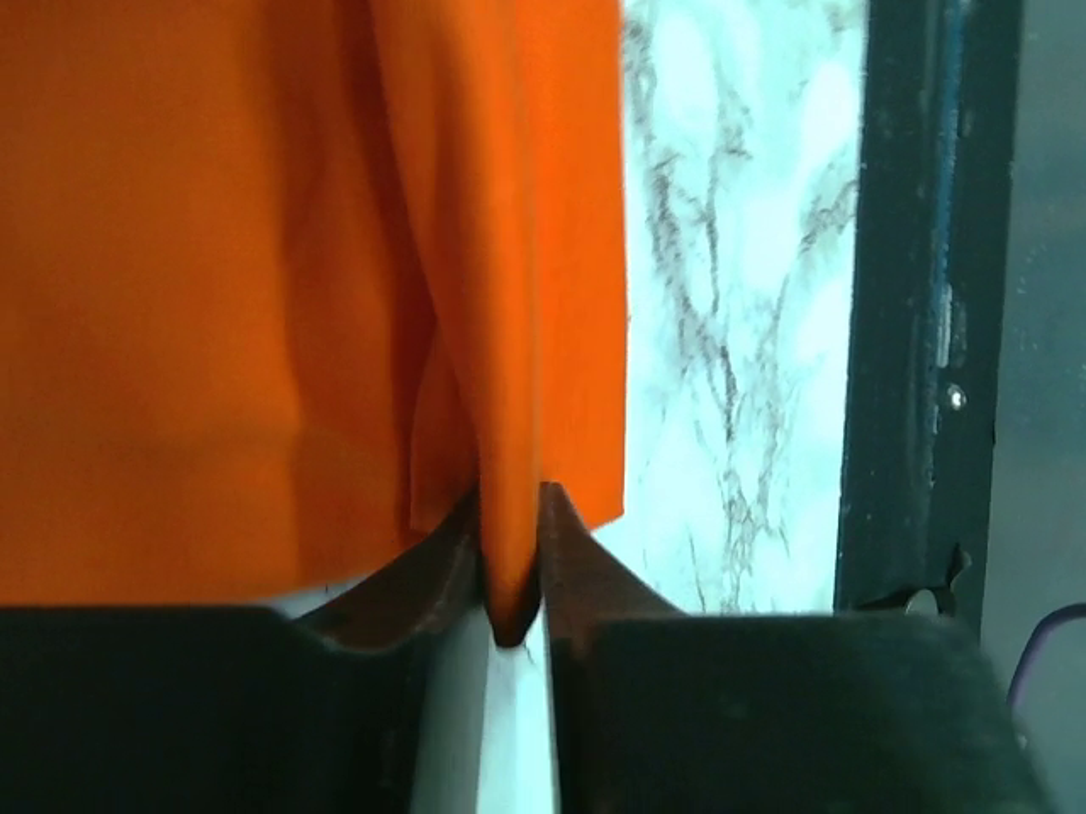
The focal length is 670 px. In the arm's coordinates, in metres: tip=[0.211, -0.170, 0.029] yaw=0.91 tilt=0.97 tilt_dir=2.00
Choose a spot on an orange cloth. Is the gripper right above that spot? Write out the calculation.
Orange cloth: at (509, 424)
Going straight down, the gripper lands at: (497, 492)
Error right in the image ≈ -0.016 m
Error up in the image ≈ 0.018 m
Image right, in the arm's axes = (cos(yaw), sin(yaw)) = (cos(0.91), sin(0.91)) = (0.614, 0.790)
Image up, in the arm's axes = (-sin(yaw), cos(yaw)) = (-0.790, 0.614)
Move = error right × image right + error up × image up = -0.016 × (0.614, 0.790) + 0.018 × (-0.790, 0.614) = (-0.024, -0.002) m
Goal = tip + move = (0.211, -0.170) + (-0.024, -0.002) = (0.187, -0.172) m
Length of the move = √((-0.024)² + (-0.002)²) = 0.024 m
Lined up (within 0.02 m)? 0.024 ≥ 0.02, so no
